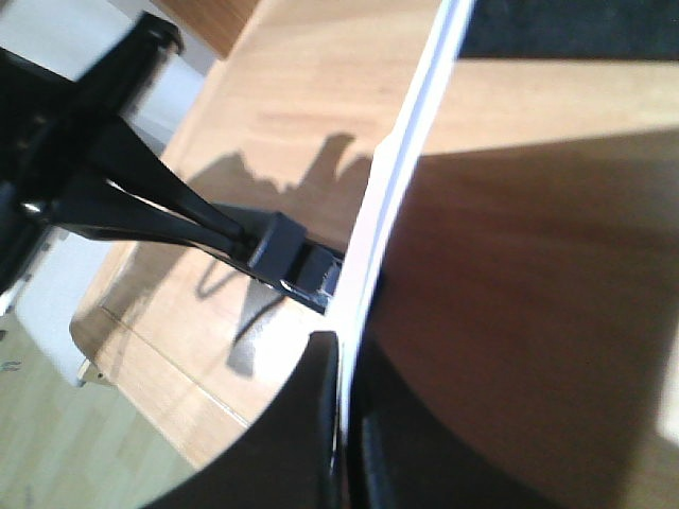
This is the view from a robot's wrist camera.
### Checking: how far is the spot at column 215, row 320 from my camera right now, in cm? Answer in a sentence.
The camera sees the spot at column 215, row 320 at a depth of 36.3 centimeters.

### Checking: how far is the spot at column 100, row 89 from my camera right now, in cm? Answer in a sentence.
The camera sees the spot at column 100, row 89 at a depth of 22.6 centimeters.

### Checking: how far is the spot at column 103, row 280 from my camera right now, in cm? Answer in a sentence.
The camera sees the spot at column 103, row 280 at a depth of 49.2 centimeters.

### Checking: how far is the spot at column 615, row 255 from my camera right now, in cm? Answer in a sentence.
The camera sees the spot at column 615, row 255 at a depth of 20.8 centimeters.

